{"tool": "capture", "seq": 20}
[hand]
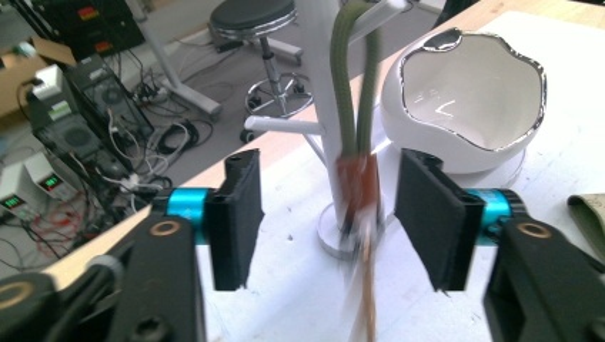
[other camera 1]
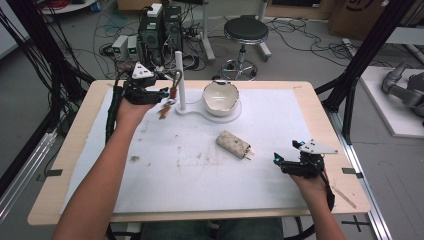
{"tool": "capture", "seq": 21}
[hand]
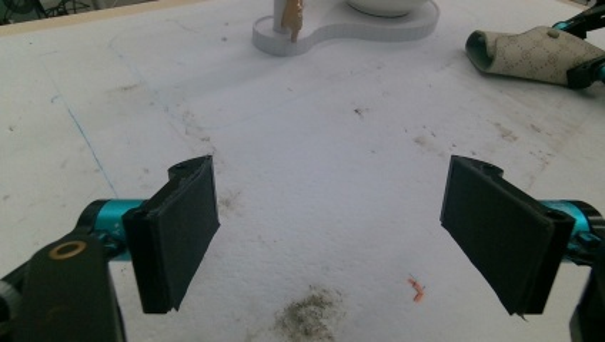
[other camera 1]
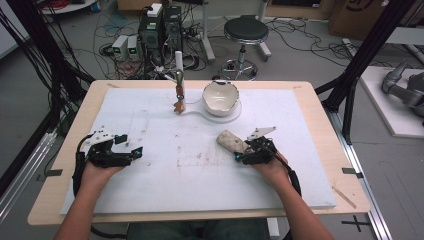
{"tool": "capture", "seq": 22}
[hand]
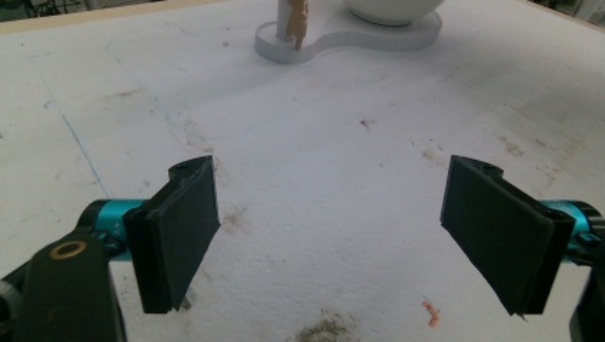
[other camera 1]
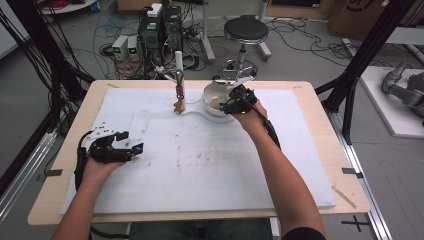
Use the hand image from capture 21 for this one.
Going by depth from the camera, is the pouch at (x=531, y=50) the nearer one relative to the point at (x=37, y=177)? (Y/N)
N
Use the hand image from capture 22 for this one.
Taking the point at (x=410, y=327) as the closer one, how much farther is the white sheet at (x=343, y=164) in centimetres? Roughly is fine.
7 cm
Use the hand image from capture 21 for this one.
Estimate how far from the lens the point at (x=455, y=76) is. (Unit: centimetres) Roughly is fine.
30 cm
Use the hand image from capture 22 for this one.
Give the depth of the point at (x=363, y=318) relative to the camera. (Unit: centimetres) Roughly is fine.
14 cm
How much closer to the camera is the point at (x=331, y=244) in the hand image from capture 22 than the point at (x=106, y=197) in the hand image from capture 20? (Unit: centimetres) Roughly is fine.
116 cm
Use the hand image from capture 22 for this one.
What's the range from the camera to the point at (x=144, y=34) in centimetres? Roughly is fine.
29 cm
